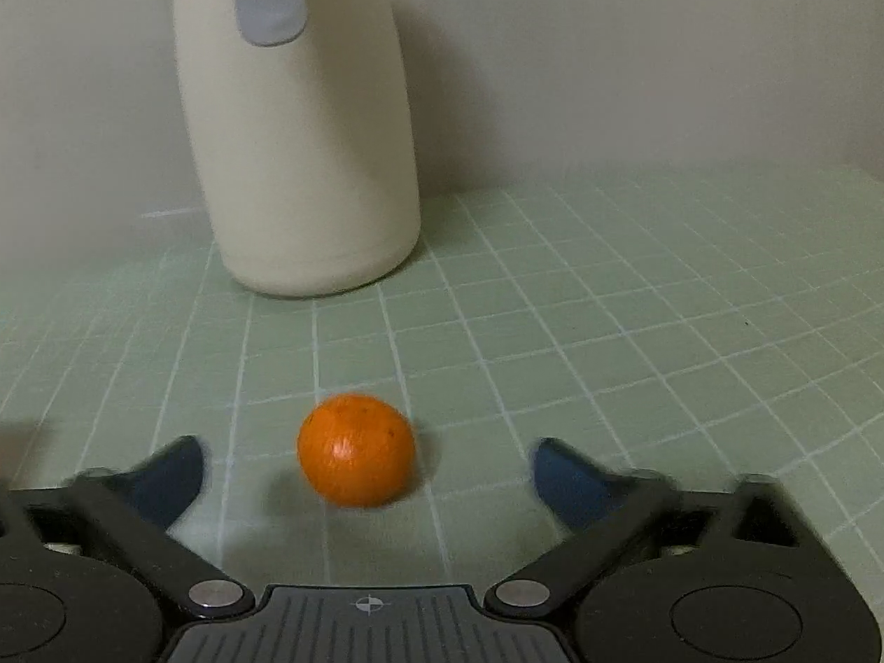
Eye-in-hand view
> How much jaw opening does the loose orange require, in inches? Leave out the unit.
1.5
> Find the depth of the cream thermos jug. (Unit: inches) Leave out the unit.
9.1
